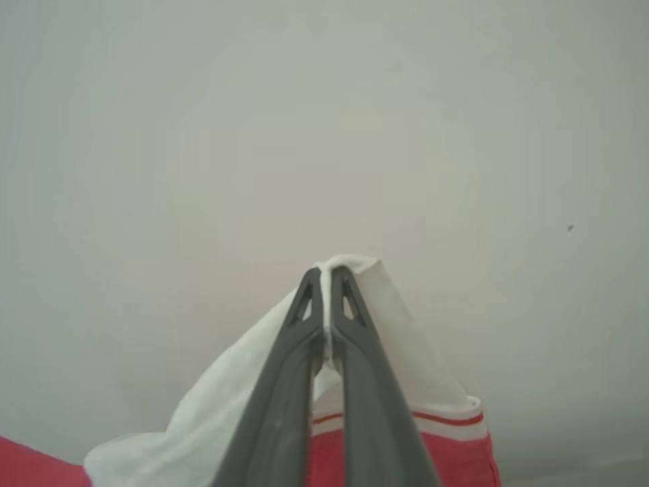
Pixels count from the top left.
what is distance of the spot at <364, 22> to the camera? 33.2 centimeters
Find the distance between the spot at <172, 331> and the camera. 48.1 centimeters
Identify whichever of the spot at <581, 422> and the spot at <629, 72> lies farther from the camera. the spot at <581, 422>
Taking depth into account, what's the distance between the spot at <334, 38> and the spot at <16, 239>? 51.8 centimeters
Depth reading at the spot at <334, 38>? 34.0 centimeters
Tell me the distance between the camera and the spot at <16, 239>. 48.9 centimeters
